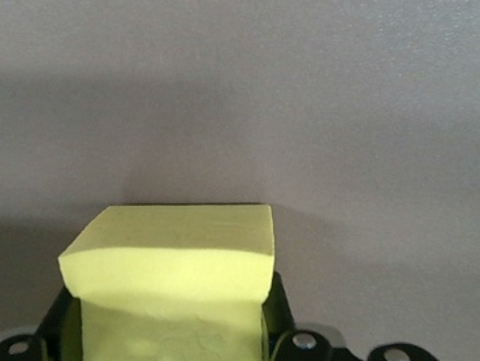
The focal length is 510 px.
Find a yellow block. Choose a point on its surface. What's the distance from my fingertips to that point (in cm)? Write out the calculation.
Where the fingertips would meet: at (174, 296), depth ≈ 16.4 cm
Yellow block: at (171, 280), depth ≈ 13.0 cm
Forward = object depth - fingertip depth = 13.0 - 16.4 = -3.4 cm
Right of the fingertips ≈ 0.1 cm
Down from the fingertips ≈ -1.7 cm
Total distance = sqrt(forward^2 + right^2 + down^2) = sqrt((-3.4)^2 + 0.1^2 + (-1.7)^2) = 3.8 cm
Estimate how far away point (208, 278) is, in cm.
12.9
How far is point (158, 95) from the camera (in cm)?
19.1
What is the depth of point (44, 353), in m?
0.11
